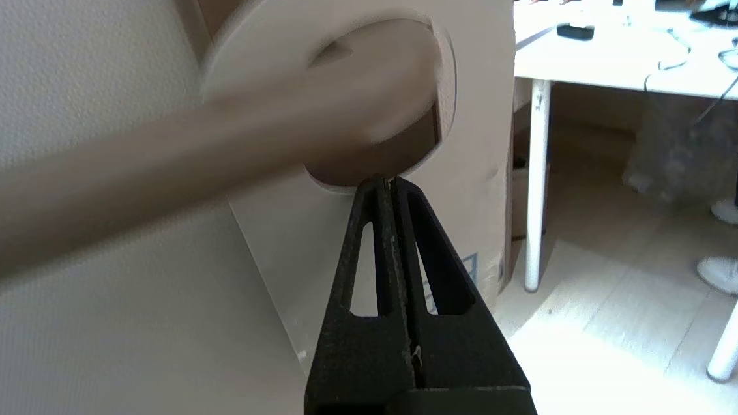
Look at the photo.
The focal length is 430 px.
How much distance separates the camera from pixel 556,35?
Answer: Roughly 105 cm.
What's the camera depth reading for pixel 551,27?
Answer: Looks like 108 cm.
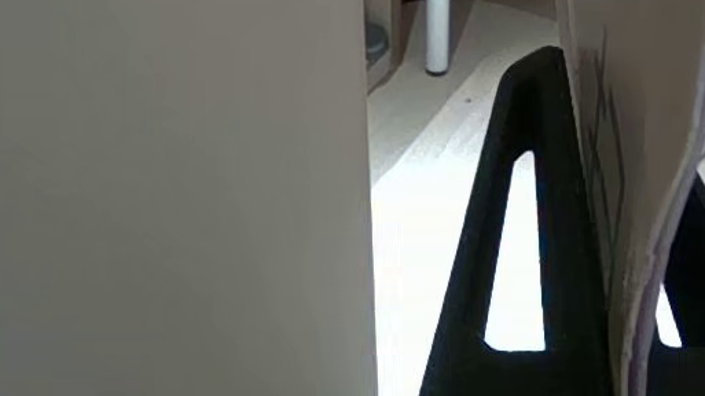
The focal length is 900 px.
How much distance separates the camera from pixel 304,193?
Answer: Roughly 61 cm.
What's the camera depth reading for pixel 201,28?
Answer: Looks like 47 cm.
